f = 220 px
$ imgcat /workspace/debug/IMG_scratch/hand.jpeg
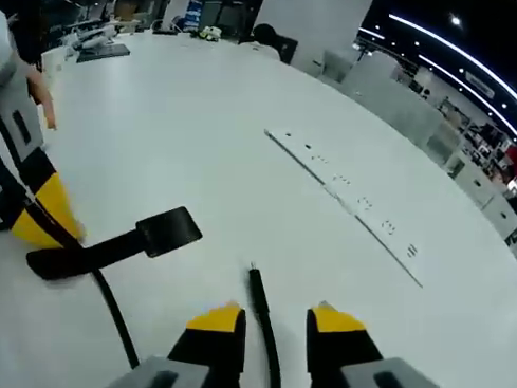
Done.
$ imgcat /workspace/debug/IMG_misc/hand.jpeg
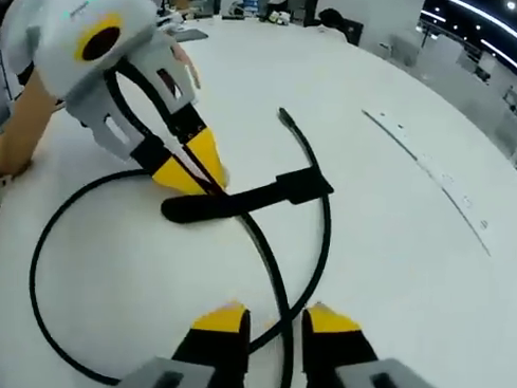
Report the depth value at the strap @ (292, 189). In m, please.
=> 0.190 meters.
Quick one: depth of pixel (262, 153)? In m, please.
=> 0.218 meters.
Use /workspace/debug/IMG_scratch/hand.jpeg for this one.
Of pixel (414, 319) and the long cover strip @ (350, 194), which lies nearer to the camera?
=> Pixel (414, 319).
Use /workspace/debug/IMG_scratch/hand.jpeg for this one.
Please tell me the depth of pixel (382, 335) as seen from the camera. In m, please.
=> 0.131 meters.
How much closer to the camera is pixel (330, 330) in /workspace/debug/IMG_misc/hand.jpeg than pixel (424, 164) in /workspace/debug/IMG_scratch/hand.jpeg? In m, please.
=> 0.427 meters.
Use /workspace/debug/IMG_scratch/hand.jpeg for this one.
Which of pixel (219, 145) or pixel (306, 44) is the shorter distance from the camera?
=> Pixel (219, 145).
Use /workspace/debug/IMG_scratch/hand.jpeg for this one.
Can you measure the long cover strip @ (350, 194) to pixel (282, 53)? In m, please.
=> 2.542 meters.
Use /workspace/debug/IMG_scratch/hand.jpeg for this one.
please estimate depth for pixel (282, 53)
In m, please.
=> 2.198 meters.
